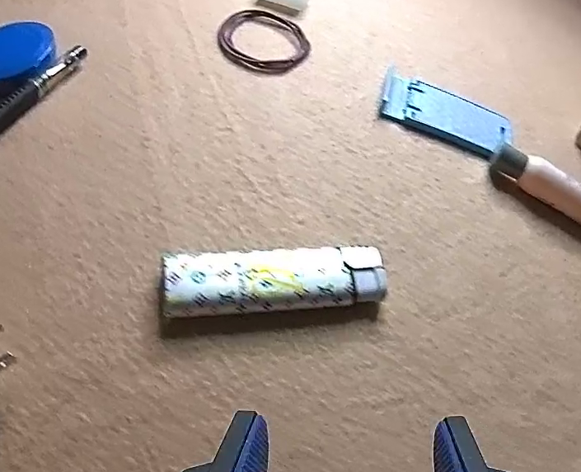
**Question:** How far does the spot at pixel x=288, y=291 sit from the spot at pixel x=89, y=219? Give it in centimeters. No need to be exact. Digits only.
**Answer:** 8

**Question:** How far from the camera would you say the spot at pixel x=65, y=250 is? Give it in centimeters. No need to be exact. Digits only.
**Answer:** 18

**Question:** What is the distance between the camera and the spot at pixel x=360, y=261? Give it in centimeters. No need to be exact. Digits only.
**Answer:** 19

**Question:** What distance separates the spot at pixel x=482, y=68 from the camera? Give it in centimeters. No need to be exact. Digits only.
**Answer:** 30

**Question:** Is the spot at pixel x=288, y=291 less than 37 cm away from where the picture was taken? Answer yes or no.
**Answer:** yes

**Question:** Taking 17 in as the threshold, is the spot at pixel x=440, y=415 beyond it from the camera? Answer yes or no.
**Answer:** no

